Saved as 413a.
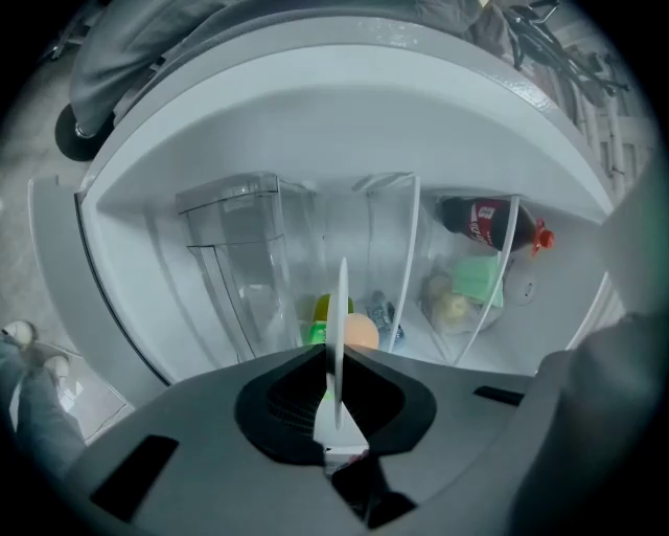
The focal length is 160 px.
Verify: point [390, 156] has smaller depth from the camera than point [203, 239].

yes

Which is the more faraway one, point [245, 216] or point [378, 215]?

point [378, 215]

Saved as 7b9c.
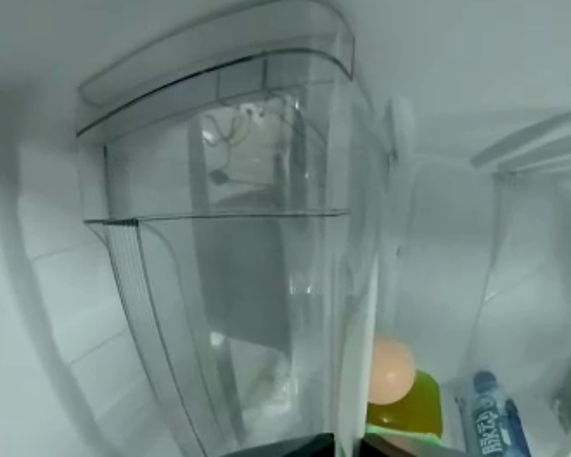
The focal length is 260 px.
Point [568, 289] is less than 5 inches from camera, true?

no

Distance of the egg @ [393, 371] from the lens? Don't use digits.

five inches

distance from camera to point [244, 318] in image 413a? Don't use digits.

nine inches

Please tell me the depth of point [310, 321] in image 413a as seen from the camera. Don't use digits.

fifteen inches

